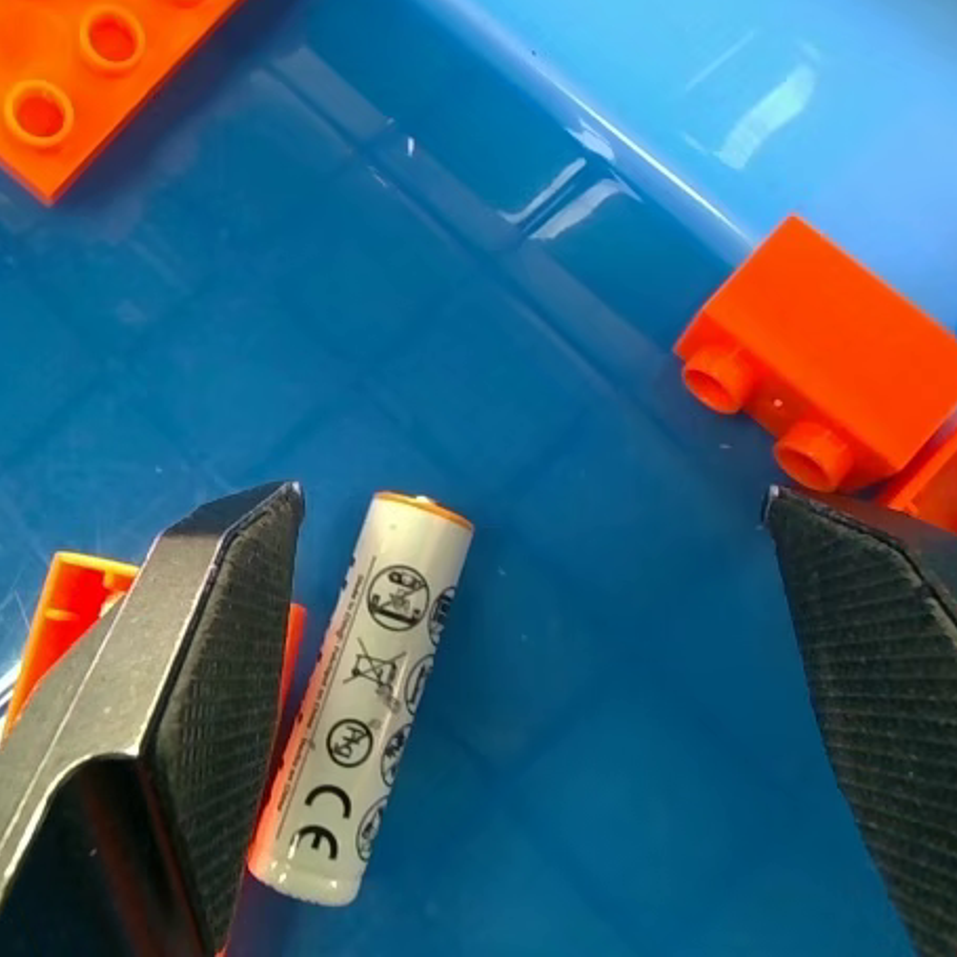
Length of the battery (longest side)? Roughly is fine. Don't use digits.
Five centimetres
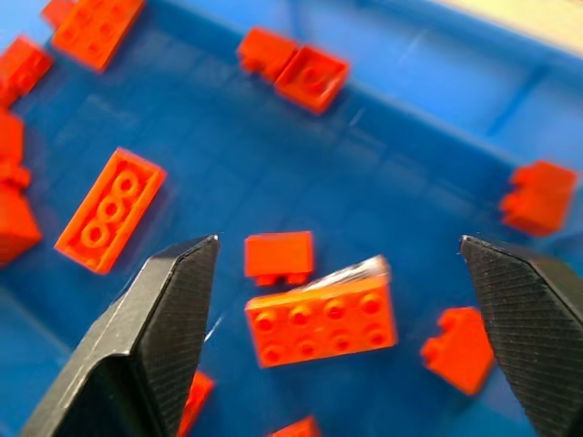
Length of the orange brick (longest side)? Roughly is fine. Don't use digits.
Six centimetres
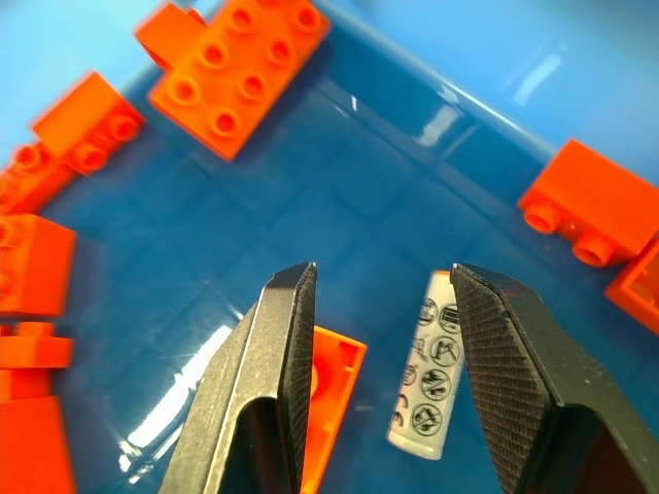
Length of the small silvery-white cylindrical battery (longest side)? Roughly is fine. Don't use digits.
Five centimetres
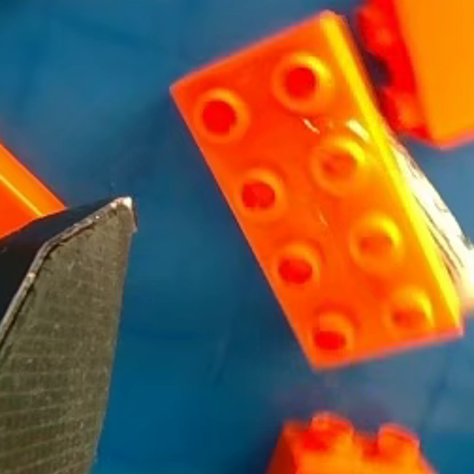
Length of the long orange brick (longest side)? Roughly is fine. Don't use digits.
Six centimetres
